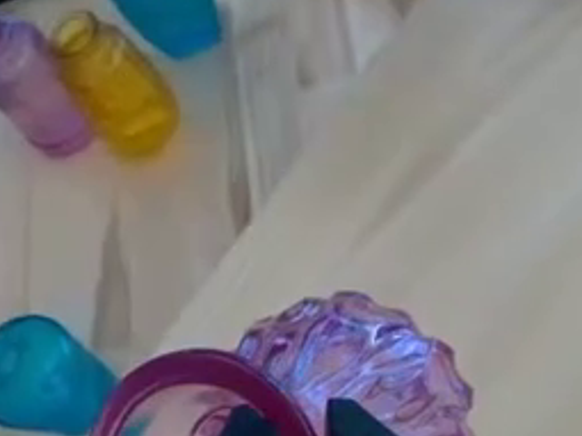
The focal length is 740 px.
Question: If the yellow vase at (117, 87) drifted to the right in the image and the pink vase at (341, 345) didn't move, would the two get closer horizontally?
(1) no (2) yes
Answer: (2)

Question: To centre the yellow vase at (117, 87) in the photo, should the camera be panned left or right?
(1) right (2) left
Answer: (2)

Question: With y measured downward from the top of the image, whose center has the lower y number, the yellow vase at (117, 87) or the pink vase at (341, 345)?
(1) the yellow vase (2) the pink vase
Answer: (1)

